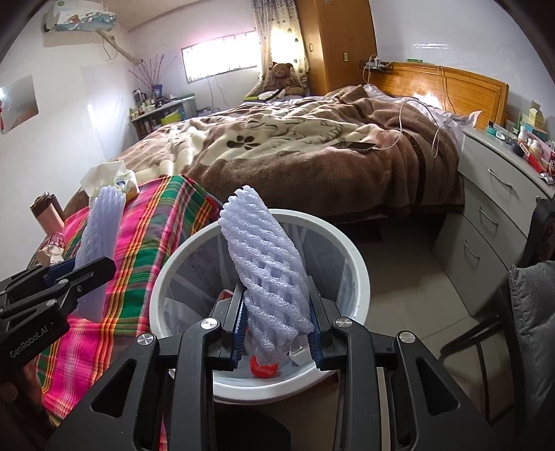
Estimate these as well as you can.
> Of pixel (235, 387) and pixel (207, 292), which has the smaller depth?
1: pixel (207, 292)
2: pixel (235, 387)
2
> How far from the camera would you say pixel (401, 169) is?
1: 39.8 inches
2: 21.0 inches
2
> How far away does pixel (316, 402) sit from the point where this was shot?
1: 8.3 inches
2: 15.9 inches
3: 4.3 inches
2
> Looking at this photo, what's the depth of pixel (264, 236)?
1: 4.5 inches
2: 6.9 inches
1
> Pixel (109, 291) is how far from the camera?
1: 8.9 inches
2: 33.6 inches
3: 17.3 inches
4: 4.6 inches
1
